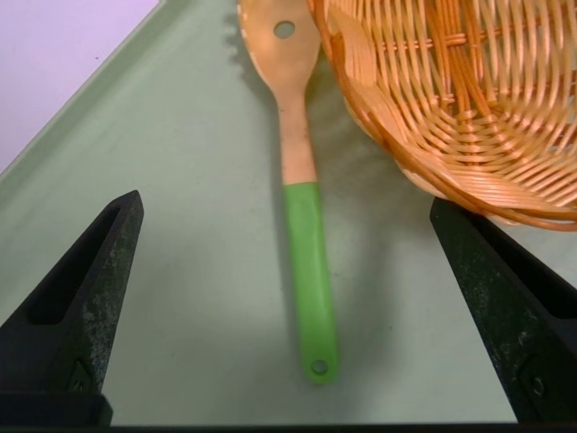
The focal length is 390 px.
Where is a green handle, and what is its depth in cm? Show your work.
Position in the image: (311, 276)
Opposite edges: (301, 183), (322, 384)
Size in pixels = √((322 − 301)² + (384 − 183)²) = 202 px
Actual size ≈ 7.7 cm
Distance = focal length × actual size / size in pixels = 390 × 7.7 / 202 = 14.9 cm
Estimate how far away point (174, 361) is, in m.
0.166
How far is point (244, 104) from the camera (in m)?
0.177
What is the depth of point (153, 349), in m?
0.169
